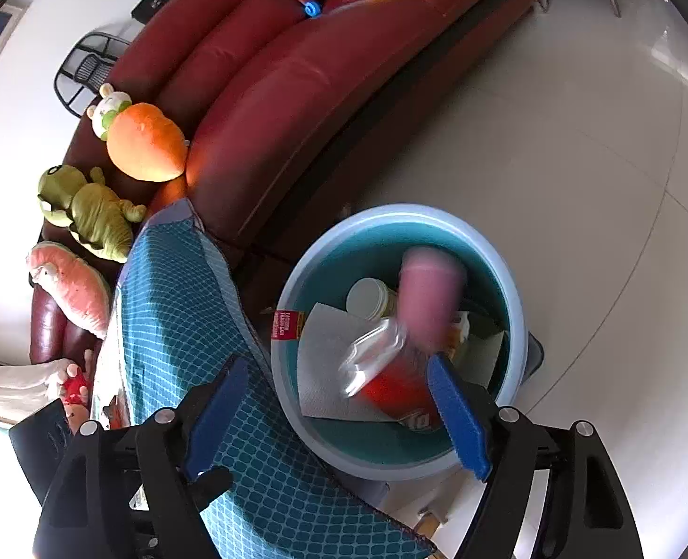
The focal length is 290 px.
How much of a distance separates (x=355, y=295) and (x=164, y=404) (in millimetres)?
267

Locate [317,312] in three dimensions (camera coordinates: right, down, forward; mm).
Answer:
(-28, 34, 298)

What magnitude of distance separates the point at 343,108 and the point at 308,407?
508 millimetres

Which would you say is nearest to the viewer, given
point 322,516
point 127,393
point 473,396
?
point 473,396

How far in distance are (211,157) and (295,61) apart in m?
0.28

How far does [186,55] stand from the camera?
66.5 cm

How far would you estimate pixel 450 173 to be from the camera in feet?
2.21

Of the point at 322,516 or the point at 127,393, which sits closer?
the point at 322,516

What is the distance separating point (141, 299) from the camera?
0.40 metres

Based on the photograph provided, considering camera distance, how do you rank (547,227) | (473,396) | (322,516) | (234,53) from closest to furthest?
(473,396) → (322,516) → (547,227) → (234,53)

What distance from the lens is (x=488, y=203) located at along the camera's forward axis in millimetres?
595

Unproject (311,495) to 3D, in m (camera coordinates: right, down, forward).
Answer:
(-0.028, 0.192, 0.204)

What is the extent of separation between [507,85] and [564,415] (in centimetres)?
87.1

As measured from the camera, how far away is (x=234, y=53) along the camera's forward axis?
0.70 metres

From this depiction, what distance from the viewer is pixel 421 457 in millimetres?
180

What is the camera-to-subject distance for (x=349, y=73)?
44.9cm

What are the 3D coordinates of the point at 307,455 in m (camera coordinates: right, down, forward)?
(-0.035, 0.171, 0.245)

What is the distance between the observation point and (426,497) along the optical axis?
1.551ft

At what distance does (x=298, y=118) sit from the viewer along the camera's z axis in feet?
1.55

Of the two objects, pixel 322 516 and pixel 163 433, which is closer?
pixel 163 433

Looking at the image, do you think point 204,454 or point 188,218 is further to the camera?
point 188,218

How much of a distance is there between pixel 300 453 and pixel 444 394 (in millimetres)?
214

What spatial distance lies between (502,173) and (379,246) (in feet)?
1.69
